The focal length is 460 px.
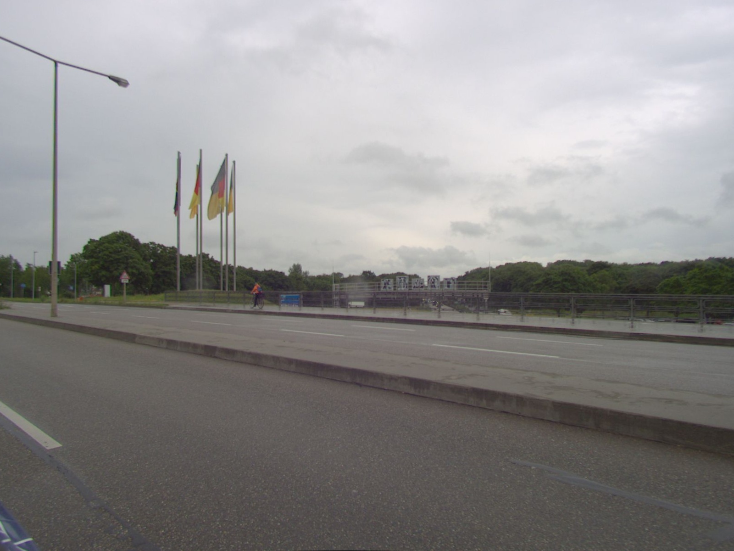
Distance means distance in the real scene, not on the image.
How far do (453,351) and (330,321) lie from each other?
13.6m

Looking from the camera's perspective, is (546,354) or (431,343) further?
(431,343)

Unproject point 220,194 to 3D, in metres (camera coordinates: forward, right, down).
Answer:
(62.67, -20.27, -10.88)

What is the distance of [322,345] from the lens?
1093 cm

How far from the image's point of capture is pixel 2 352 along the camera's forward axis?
32.8 ft

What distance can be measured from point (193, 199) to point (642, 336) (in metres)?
56.9

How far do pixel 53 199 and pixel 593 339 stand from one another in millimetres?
20726

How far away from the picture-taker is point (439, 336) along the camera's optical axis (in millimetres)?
14531

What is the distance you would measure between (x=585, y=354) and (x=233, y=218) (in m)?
61.4

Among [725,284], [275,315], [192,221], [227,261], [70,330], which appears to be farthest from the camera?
[725,284]

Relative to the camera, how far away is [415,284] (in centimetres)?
5231

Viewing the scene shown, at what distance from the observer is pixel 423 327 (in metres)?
19.1

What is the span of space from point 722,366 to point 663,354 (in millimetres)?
1789

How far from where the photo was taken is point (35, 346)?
35.7 feet

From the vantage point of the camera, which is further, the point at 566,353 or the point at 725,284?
the point at 725,284

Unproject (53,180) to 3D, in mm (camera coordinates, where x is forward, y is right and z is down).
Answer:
(17711, -12480, -3667)

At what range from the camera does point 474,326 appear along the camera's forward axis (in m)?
18.4

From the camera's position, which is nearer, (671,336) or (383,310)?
(671,336)

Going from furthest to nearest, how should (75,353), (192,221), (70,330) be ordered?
(192,221) > (70,330) > (75,353)

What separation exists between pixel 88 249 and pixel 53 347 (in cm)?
7894

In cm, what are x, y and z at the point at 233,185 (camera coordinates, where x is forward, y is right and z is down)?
(6591, -1950, -1278)

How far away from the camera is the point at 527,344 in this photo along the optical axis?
1229 centimetres

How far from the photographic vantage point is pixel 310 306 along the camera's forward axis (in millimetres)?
31069
